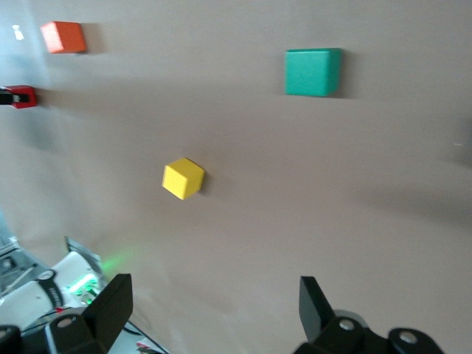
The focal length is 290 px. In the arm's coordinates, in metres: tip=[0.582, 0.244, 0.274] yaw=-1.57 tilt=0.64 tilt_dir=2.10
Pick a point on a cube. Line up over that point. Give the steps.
Cube: pixel (312, 69)
Going straight down, the gripper lands at: (340, 150)
Error right in the image ≈ -0.031 m
Error up in the image ≈ 0.103 m
Image right, in the arm's axes = (cos(yaw), sin(yaw)) = (cos(-1.57), sin(-1.57)) = (0.001, -1.000)
Image up, in the arm's axes = (-sin(yaw), cos(yaw)) = (1.000, 0.001)
Move = error right × image right + error up × image up = -0.031 × (0.001, -1.000) + 0.103 × (1.000, 0.001) = (0.103, 0.031) m
New position = tip + move = (0.582, 0.244) + (0.103, 0.031) = (0.685, 0.275) m
Distance to move = √(0.103² + 0.031²) = 0.108 m
Lined up before moving (within 0.02 m)? 0.108 ≥ 0.02, so no
